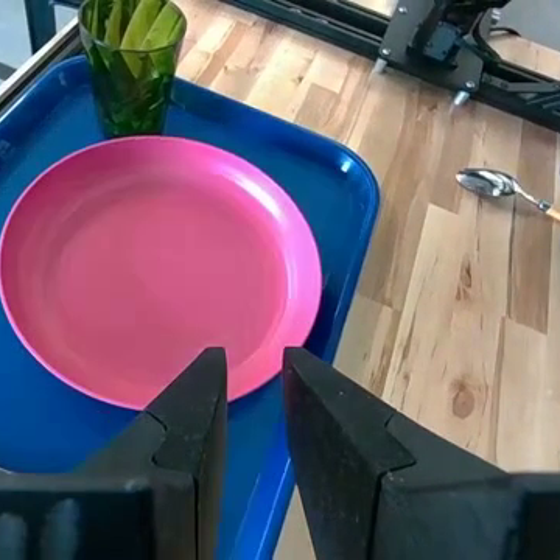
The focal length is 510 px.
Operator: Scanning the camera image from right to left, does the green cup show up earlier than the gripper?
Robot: No.
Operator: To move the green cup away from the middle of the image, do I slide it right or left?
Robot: Left.
